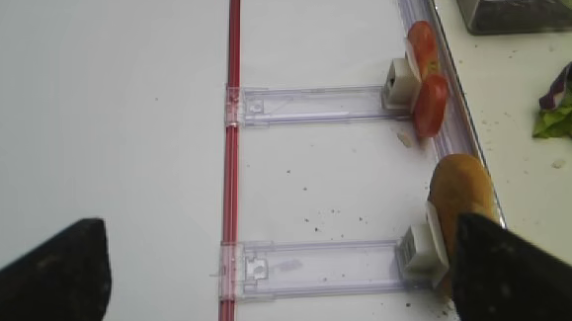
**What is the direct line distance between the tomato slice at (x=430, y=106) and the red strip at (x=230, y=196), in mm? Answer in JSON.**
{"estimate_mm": 159}

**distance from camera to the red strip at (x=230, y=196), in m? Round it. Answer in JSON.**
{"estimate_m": 0.36}

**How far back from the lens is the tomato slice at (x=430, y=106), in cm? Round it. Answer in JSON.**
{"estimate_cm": 34}

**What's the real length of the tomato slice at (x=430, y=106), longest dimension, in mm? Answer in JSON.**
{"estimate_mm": 46}

